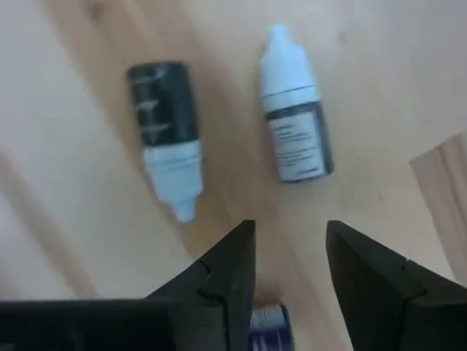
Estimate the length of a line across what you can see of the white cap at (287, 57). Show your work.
Physical span ≈ 1.4 cm
Opposite edges: (262, 63), (305, 53)
Span in pixels = √((305 − 262)² + (63 − 53)²) = 44 px
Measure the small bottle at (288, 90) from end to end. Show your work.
Physical span ≈ 4.8 cm
Opposite edges: (274, 27), (309, 180)
Span in pixels = √((309 − 274)² + (180 − 27)²) = 157 px
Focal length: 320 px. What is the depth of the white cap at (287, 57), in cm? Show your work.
Depth = focal length × physical span / span in pixels = 320 × 1.4 / 44 = 10.2 cm
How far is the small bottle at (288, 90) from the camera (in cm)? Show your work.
Depth = focal length × physical span / span in pixels = 320 × 4.8 / 157 = 9.8 cm
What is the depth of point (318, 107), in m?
0.097
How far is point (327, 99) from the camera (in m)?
0.112
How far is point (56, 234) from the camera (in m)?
0.111
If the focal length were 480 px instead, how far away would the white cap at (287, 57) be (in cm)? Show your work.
Depth = focal length × physical span / span in pixels = 480 × 1.4 / 44 = 15.3 cm
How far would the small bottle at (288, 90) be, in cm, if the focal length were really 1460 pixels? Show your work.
Depth = focal length × physical span / span in pixels = 1460 × 4.8 / 157 = 44.6 cm
